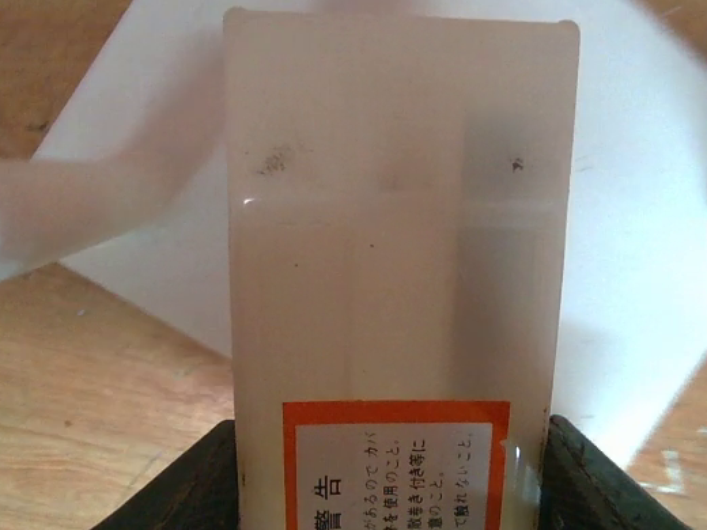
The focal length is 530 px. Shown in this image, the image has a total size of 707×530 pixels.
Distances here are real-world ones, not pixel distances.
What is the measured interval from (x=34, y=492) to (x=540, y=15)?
0.551 ft

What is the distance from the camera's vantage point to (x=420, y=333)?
3.01 inches

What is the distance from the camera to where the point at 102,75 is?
4.71 inches

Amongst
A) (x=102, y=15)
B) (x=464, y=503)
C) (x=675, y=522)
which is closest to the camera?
(x=675, y=522)

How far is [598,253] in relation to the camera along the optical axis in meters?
0.128

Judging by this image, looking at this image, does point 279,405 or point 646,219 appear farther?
point 646,219

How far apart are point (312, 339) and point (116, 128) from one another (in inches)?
3.03

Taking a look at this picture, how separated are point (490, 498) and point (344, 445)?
2.4 cm

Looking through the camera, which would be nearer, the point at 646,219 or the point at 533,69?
the point at 533,69

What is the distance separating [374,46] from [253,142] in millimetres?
21

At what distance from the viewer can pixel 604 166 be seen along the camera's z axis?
0.123m

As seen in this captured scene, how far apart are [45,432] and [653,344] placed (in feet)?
0.512

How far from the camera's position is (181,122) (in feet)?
0.396

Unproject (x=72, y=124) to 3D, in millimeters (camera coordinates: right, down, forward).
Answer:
(-63, -31, 121)

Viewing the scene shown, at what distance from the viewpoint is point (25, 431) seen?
135 mm

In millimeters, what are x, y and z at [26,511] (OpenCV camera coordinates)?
(-82, 62, 138)

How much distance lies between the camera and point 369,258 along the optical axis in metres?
0.075

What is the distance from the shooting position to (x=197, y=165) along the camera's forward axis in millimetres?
123

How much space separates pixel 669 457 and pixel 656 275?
6.4 cm

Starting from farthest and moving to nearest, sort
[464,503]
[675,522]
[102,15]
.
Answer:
[102,15] → [464,503] → [675,522]

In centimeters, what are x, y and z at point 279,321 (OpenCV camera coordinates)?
(-1.0, 0.8, 7.6)

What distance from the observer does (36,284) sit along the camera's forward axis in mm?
128
